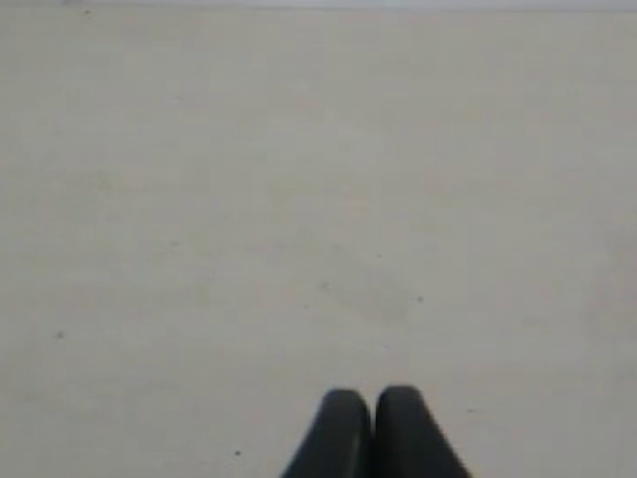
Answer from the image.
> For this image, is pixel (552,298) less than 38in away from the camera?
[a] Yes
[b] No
[a] Yes
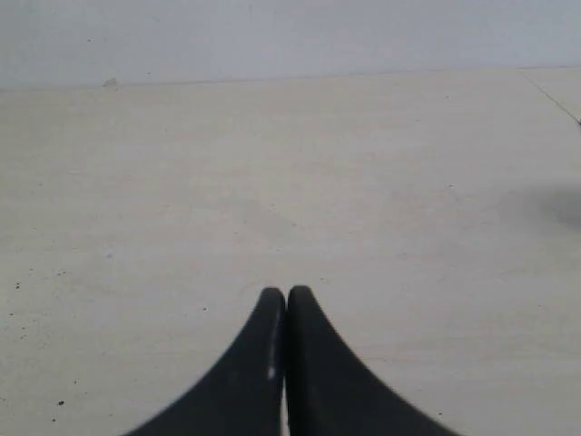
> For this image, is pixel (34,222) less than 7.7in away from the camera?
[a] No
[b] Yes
[a] No
